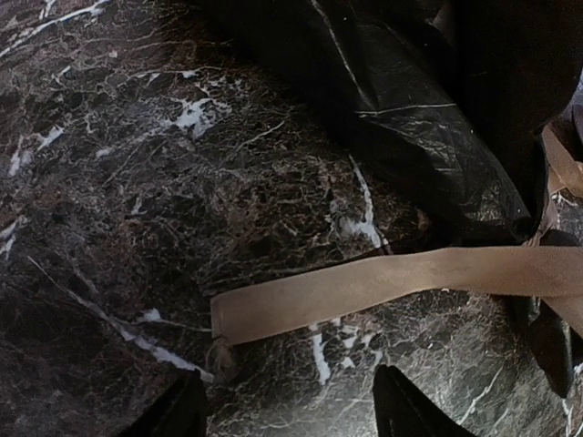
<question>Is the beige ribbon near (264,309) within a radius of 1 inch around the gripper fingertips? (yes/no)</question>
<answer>no</answer>
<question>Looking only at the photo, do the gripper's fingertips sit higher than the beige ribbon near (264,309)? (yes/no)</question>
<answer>no</answer>
